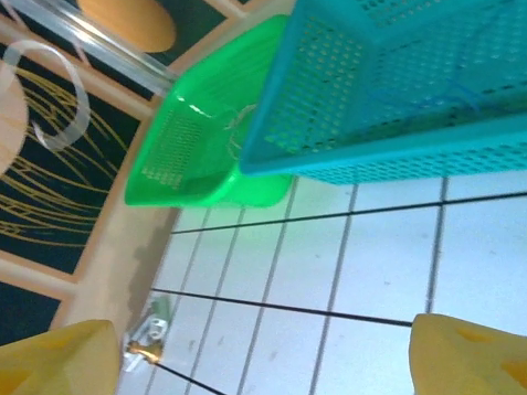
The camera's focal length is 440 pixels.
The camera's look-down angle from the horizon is 31°.
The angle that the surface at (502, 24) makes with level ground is 2°.
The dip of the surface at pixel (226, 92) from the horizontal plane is 73°.
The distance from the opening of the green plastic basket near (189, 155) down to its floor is 0.09m.
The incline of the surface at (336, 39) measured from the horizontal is 79°.
